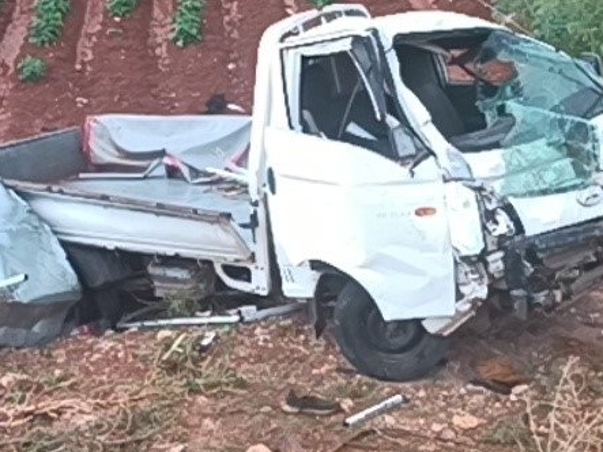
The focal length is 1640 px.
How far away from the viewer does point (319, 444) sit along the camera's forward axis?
22.5 ft

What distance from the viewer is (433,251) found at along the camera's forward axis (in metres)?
6.89

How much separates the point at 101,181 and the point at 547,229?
3163mm

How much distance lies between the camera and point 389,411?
712 cm

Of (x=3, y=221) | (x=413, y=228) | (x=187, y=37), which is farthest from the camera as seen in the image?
(x=187, y=37)

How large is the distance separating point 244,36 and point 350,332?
7.19m

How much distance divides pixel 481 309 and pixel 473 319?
85 mm

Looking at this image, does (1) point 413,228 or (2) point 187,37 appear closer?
(1) point 413,228

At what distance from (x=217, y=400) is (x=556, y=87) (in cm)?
212

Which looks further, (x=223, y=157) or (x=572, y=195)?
(x=223, y=157)

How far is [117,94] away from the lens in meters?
12.8

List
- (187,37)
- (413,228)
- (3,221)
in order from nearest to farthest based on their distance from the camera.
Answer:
(413,228)
(3,221)
(187,37)

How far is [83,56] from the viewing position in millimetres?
13712

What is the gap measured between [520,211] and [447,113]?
0.98 m

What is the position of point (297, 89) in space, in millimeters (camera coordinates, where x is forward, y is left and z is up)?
(7211, 18, 596)

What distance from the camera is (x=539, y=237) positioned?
685 centimetres

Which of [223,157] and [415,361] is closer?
[415,361]

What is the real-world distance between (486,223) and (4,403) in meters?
2.33

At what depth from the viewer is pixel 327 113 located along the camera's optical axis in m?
7.33

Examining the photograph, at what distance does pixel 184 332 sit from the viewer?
797 cm

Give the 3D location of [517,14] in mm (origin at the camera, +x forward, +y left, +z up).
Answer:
(13056, -1704, 1664)

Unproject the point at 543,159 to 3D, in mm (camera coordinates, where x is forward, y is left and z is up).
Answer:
(7051, -1034, 281)

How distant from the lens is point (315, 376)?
752 cm
